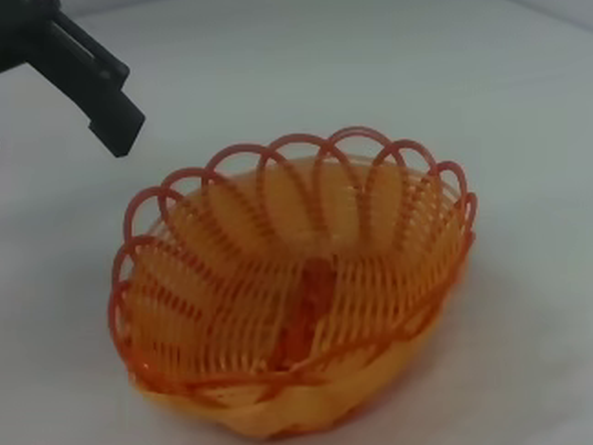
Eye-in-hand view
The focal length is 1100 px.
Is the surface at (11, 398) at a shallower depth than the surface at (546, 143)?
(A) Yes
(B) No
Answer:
A
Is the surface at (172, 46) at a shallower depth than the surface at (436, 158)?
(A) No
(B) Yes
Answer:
A
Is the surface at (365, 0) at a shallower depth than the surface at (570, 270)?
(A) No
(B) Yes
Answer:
A
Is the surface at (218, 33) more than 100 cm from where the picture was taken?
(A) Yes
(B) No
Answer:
B
